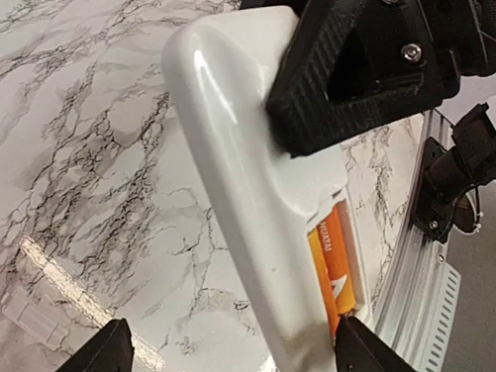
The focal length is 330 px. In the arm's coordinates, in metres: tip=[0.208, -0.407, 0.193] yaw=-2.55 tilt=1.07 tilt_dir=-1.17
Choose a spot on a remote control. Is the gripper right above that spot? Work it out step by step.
Remote control: at (234, 146)
Going straight down, the gripper lands at: (164, 357)
Error right in the image ≈ -0.014 m (measured in the arm's xy plane; from this camera angle, the point appears right of the landing spot)
Error up in the image ≈ 0.036 m
Image right, in the arm's axes = (cos(yaw), sin(yaw)) = (cos(-2.55), sin(-2.55)) = (-0.830, -0.558)
Image up, in the arm's axes = (-sin(yaw), cos(yaw)) = (0.558, -0.830)
Move = error right × image right + error up × image up = -0.014 × (-0.830, -0.558) + 0.036 × (0.558, -0.830) = (0.032, -0.022) m
Goal = tip + move = (0.208, -0.407) + (0.032, -0.022) = (0.240, -0.429) m
Distance to move = √(0.032² + (-0.022)²) = 0.039 m
Lined up (within 0.02 m)? 0.039 ≥ 0.02, so no
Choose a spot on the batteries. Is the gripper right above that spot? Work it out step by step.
Batteries: at (336, 266)
Going straight down, the gripper lands at: (164, 357)
Error right in the image ≈ 0.029 m
Error up in the image ≈ 0.020 m
Image right, in the arm's axes = (cos(yaw), sin(yaw)) = (cos(-2.55), sin(-2.55)) = (-0.830, -0.558)
Image up, in the arm's axes = (-sin(yaw), cos(yaw)) = (0.558, -0.830)
Move = error right × image right + error up × image up = 0.029 × (-0.830, -0.558) + 0.020 × (0.558, -0.830) = (-0.013, -0.033) m
Goal = tip + move = (0.208, -0.407) + (-0.013, -0.033) = (0.195, -0.440) m
Distance to move = √((-0.013)² + (-0.033)²) = 0.035 m
Lined up (within 0.02 m)? 0.035 ≥ 0.02, so no
